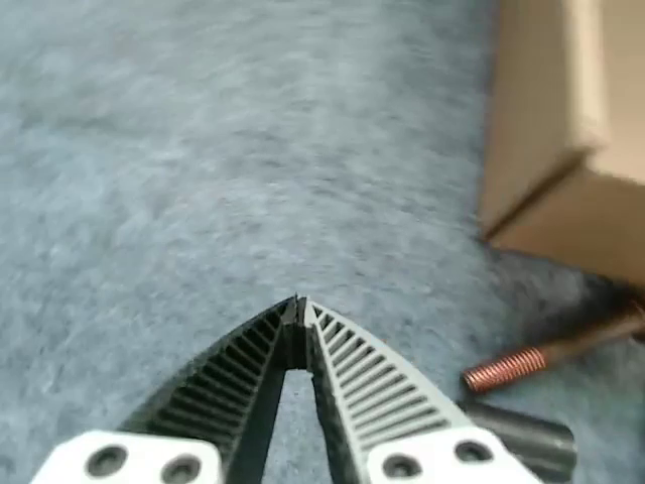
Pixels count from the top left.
How far off is the bench near (203, 151) from whoever took this picture? A rough figure will do. Answer in a sentence.
Answer: The bench near (203, 151) lies at roughly 17 cm from the camera.
What distance separates the spot at pixel (156, 241) from the camera? A rough figure will do. Answer in a sentence.
Answer: The distance between the lens and the spot at pixel (156, 241) is 16 cm.
Quick one: the spot at pixel (209, 191) nearer the lens than the spot at pixel (390, 425)? Return a boolean.
Answer: false
Need to know if the spot at pixel (190, 335) is further from the camera than the spot at pixel (339, 106). Return a boolean.
Answer: false
Where along the depth axis is the spot at pixel (600, 422), counting from the camera? A rough figure will do. Answer in a sentence.
Answer: The distance between the lens and the spot at pixel (600, 422) is 15 cm.
does the spot at pixel (118, 336) exceed 10 cm in distance from the camera
Return a boolean.
Answer: true
